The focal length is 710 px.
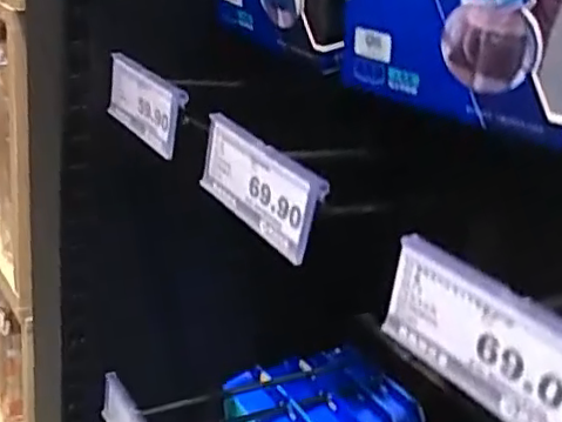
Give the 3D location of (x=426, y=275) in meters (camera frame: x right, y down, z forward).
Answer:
(0.057, 0.026, 0.308)

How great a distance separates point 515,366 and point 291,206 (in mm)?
129

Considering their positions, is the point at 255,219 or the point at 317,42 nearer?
the point at 255,219

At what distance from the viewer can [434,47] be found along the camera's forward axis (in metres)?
0.395

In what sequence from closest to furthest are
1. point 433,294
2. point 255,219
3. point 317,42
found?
point 433,294, point 255,219, point 317,42

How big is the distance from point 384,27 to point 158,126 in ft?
0.505

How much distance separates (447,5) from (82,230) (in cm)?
33.4

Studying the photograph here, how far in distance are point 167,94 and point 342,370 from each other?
0.388 meters

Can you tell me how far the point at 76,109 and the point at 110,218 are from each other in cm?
9.7

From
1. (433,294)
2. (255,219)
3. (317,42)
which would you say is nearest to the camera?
(433,294)

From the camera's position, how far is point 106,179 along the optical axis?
541 millimetres

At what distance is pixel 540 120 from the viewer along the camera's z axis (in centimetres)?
37.6

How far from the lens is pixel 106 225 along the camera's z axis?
1.853ft

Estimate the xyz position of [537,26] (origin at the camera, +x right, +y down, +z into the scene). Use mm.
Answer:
(117, -87, 357)

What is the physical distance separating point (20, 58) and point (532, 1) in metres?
0.420

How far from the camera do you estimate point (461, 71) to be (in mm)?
390

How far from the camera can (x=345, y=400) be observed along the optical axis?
728mm

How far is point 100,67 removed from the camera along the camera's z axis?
19.81 inches

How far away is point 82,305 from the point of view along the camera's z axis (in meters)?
0.593

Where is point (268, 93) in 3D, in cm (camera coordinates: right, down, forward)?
(-1.3, -8.8, 53.2)

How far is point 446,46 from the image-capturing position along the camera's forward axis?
0.387m
